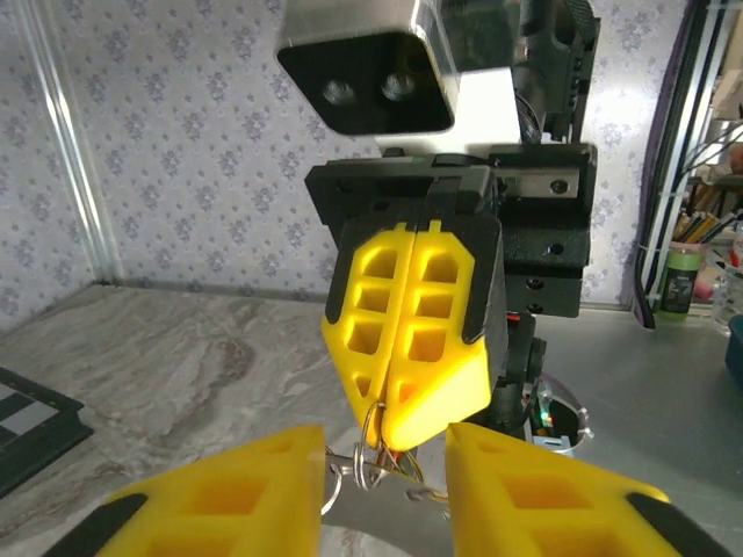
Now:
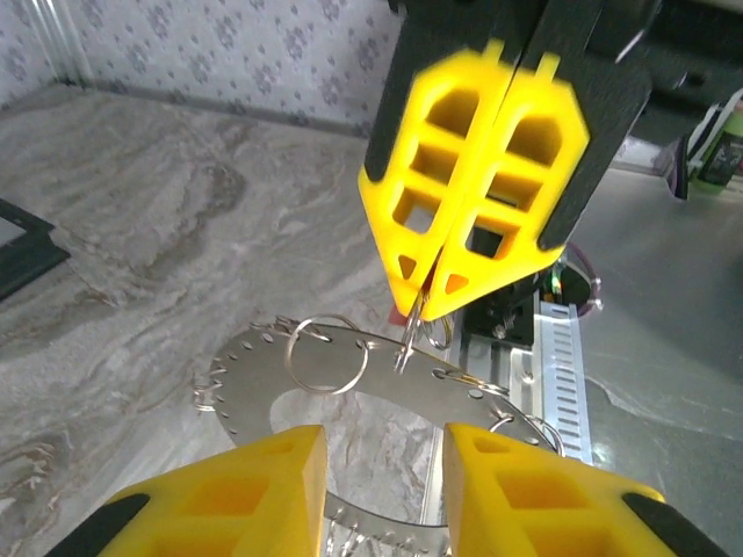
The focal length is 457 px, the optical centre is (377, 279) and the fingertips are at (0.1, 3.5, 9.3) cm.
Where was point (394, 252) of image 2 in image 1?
[351, 375]
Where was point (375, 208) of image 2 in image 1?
[334, 342]
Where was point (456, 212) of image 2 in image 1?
[396, 330]
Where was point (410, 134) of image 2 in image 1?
[354, 284]
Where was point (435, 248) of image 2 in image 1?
[385, 363]
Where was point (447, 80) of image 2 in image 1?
[374, 248]
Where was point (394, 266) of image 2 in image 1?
[352, 387]
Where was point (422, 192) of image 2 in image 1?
[368, 322]
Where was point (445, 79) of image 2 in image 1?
[373, 247]
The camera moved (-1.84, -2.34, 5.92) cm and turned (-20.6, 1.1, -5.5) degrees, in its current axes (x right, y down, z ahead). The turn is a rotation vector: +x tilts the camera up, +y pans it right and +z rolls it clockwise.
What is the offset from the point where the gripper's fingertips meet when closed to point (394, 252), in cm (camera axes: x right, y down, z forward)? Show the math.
Match in image 1: (351, 375)
Lens distortion: small
Without the rotation = (351, 375) rotated by (20.6, -1.1, 5.5) degrees = (341, 206)
Shift in x = 341 − 394 = -53 px
Pixels from centre = 341 − 377 = -36 px
Depth = (focal length × move right − pixels from centre × move ahead) ÷ shift = (457 × (-1.84) − (-36) × 5.92) ÷ (-53) = (-840.88 − (-213.12)) ÷ (-53) = -627.76 ÷ (-53) = 11.8 cm
Right of the camera = (x − centre x) × depth ÷ focal length = (394 − 377) × 11.8 ÷ 457 = 0.4 cm
Down from the camera = (y − centre y) × depth ÷ focal length = (252 − 279) × 11.8 ÷ 457 = -0.7 cm
Offset = (right, down, depth) − fingertips = (0.4, -0.7, 11.8) − (0.1, 3.5, 9.3) = (0.3, -4.2, 2.5) cm
Between the fingers? no
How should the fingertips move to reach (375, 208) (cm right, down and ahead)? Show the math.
Match in image 1: (334, 342)
Lens distortion: small
Without the rotation = (334, 342) rotated by (20.6, -1.1, 5.5) degrees = (326, 171)
Shift in x = 326 − 375 = -49 px
Pixels from centre = 326 − 377 = -51 px
Depth = (focal length × move right − pixels from centre × move ahead) ÷ shift = (457 × (-1.84) − (-51) × 5.92) ÷ (-49) = (-840.88 − (-301.92)) ÷ (-49) = -538.96 ÷ (-49) = 11.0 cm
Right of the camera = (x − centre x) × depth ÷ focal length = (375 − 377) × 11.0 ÷ 457 = 0.0 cm
Down from the camera = (y − centre y) × depth ÷ focal length = (208 − 279) × 11.0 ÷ 457 = -1.7 cm
Offset = (right, down, depth) − fingertips = (0.0, -1.7, 11.0) − (0.1, 3.5, 9.3) = (-0.1, -5.2, 1.7) cm
Between the fingers? no
